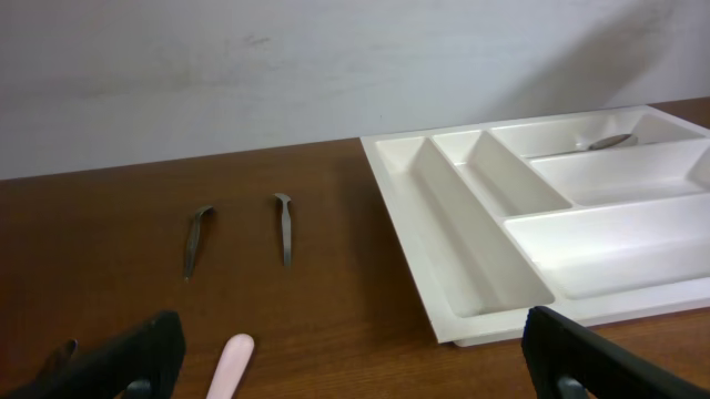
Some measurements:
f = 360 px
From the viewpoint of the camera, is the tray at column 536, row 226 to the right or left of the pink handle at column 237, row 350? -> right
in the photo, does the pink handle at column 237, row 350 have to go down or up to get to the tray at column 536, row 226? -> up
